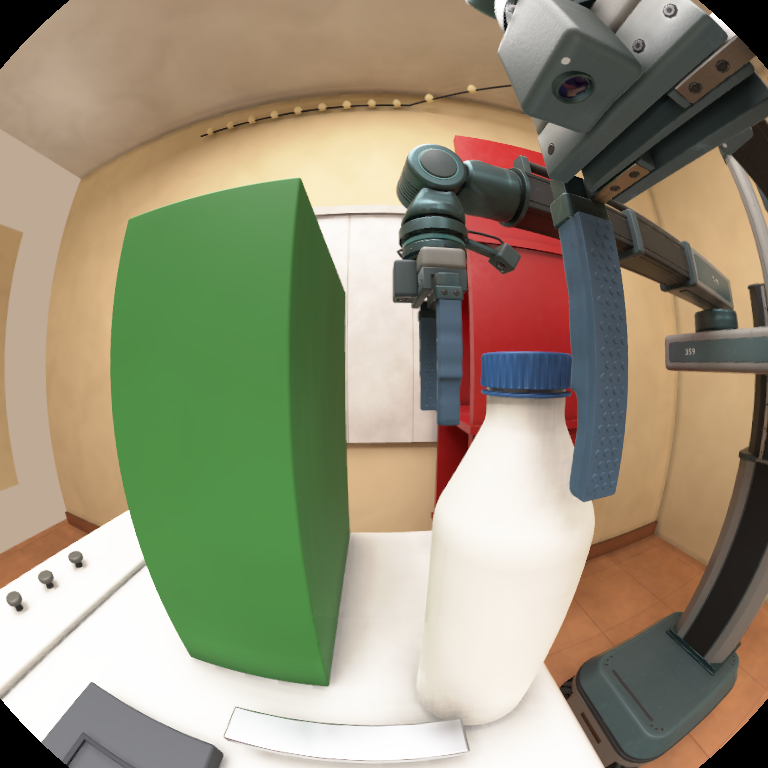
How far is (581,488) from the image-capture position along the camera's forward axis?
8.2 cm

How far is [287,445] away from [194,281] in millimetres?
102

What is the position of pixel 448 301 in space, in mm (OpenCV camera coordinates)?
(50, -63, 221)

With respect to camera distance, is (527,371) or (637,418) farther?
(637,418)

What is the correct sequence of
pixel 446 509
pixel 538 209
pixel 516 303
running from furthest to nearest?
pixel 516 303, pixel 538 209, pixel 446 509

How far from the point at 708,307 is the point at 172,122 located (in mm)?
2624

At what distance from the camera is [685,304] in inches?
44.73

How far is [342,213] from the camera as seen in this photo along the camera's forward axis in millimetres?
1118

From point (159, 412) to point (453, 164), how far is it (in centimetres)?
32.1

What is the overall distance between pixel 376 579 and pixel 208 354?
1.042 feet

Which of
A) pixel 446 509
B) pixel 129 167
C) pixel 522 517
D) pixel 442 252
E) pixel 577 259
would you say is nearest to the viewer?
pixel 577 259

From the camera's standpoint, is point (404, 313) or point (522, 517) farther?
point (404, 313)

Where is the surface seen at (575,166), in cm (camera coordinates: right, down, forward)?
(6.1, -6.9, 6.3)

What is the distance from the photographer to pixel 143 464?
13.7 cm

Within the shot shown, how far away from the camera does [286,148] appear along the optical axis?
3.720 ft

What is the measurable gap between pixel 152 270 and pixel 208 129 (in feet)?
6.16

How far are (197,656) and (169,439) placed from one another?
211 millimetres

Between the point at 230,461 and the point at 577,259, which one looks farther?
the point at 230,461

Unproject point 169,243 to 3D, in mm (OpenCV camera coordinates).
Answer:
(-127, -83, 131)

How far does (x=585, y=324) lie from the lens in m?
0.08

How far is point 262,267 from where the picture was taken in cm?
13.4

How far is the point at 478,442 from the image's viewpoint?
136 mm

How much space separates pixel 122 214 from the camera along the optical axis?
1111mm
